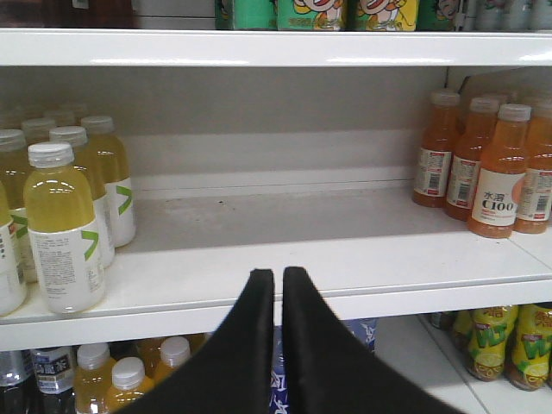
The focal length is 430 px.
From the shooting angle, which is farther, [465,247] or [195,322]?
[465,247]

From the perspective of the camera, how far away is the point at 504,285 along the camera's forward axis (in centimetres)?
55.6

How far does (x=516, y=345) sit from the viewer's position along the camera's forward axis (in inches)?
29.48

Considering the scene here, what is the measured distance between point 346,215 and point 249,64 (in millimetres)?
404

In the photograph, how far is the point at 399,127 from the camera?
2.669ft

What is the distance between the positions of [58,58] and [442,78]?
25.71 inches

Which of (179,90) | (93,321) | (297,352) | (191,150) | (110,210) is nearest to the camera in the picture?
(297,352)

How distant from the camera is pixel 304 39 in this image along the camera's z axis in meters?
0.399

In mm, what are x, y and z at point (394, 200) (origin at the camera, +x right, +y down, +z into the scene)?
(225, 14, 799)

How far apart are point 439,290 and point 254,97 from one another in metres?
0.427

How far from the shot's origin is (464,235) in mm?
672

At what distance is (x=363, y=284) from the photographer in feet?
1.798

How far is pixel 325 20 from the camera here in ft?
1.395

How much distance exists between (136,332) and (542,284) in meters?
0.515

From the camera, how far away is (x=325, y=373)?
6.9 centimetres

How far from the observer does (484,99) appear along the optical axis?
673mm

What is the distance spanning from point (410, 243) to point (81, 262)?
0.454 metres

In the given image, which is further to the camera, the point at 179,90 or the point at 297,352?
the point at 179,90

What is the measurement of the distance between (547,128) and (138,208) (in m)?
0.661

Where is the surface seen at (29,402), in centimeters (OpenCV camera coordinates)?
(-36.5, 31.3, 64.3)

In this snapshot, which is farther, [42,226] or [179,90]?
[179,90]

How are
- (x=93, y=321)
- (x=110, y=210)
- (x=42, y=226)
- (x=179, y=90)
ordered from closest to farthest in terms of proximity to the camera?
(x=42, y=226) < (x=93, y=321) < (x=110, y=210) < (x=179, y=90)

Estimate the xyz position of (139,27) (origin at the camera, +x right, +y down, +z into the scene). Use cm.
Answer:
(-19.8, -24.5, 63.5)
